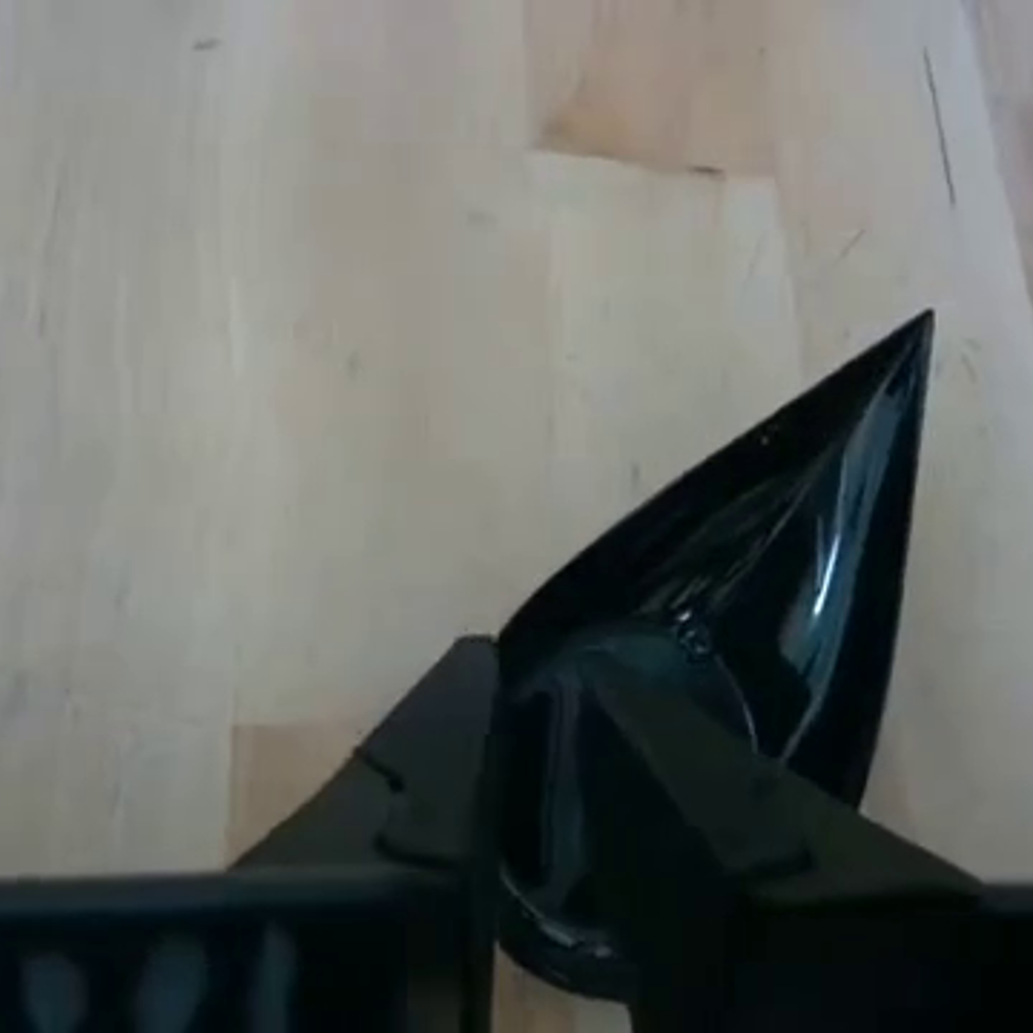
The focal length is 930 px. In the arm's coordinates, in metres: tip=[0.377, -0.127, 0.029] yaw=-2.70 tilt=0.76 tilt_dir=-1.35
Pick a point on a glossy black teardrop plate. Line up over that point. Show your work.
Glossy black teardrop plate: pixel (770, 575)
Spot straight below the gripper: (547, 687)
Error right in the picture: about 0.026 m
Error up in the picture: about 0.012 m
Picture right, in the arm's axes = (cos(yaw), sin(yaw)) = (cos(-2.70), sin(-2.70)) = (-0.904, -0.427)
Picture up, in the arm's axes = (-sin(yaw), cos(yaw)) = (0.427, -0.904)
Move = error right * picture right + error up * picture up = 0.026 * (-0.904, -0.427) + 0.012 * (0.427, -0.904) = (-0.018, -0.022) m
Goal = tip + move = (0.377, -0.127) + (-0.018, -0.022) = (0.359, -0.149) m
Distance to move = sqrt((-0.018)^2 + (-0.022)^2) = 0.028 m
Already lined up (within 0.02 m)? 0.028 >= 0.02, so no
